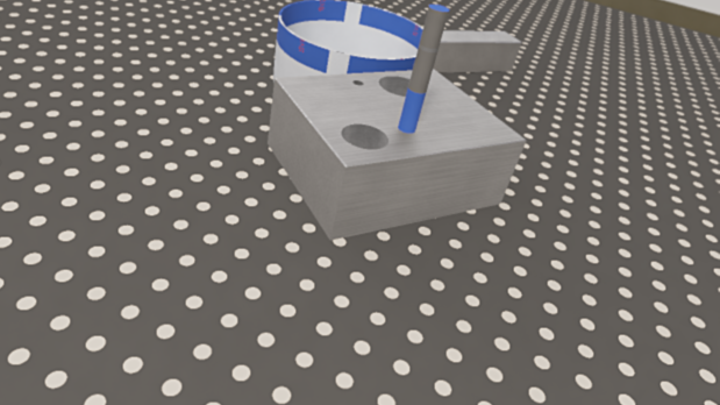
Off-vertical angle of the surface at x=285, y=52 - 1 degree
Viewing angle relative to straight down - 53 degrees
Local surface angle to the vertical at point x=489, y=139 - 88 degrees
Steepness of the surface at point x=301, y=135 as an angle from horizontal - 90 degrees
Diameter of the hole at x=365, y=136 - 0.022 metres
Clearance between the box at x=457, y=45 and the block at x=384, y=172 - 0.088 metres
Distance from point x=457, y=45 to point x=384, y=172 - 0.222 metres
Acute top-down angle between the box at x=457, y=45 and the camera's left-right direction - 25 degrees
